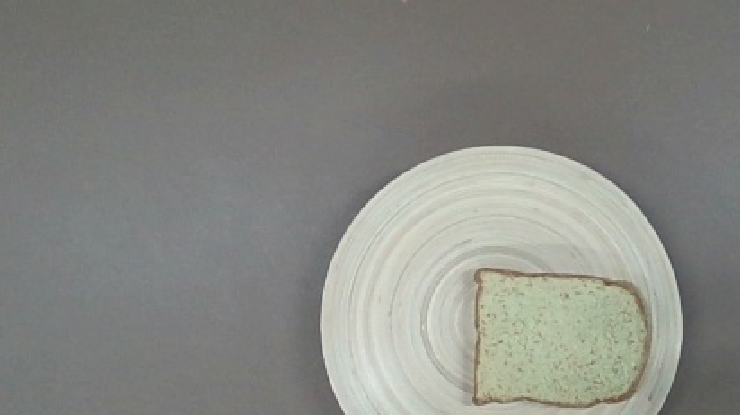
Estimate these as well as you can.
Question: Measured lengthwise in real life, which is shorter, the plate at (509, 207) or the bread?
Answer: bread

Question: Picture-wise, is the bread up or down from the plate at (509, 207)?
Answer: down

